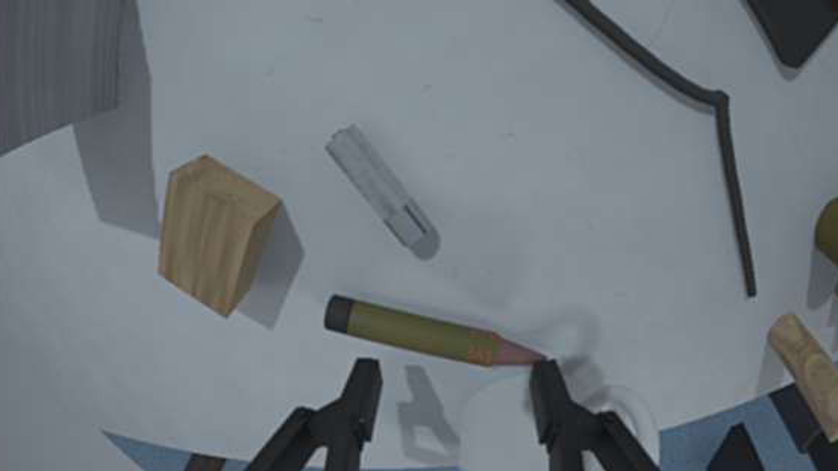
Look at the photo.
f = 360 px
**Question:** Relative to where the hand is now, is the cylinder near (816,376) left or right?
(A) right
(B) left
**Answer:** (A)

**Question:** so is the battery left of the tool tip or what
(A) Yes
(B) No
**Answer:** (A)

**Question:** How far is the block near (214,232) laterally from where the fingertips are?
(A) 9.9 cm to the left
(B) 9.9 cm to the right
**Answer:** (A)

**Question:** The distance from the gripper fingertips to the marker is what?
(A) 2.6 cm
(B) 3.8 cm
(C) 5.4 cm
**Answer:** (A)

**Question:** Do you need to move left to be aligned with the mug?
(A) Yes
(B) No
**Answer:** (B)

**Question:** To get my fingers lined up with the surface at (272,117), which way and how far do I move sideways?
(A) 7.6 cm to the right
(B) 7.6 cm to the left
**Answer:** (B)

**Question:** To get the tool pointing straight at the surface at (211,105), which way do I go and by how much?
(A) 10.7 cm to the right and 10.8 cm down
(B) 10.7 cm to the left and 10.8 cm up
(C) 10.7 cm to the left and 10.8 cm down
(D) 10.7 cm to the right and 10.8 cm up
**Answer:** (B)

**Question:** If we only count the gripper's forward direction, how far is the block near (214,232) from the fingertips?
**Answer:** 1.2 cm

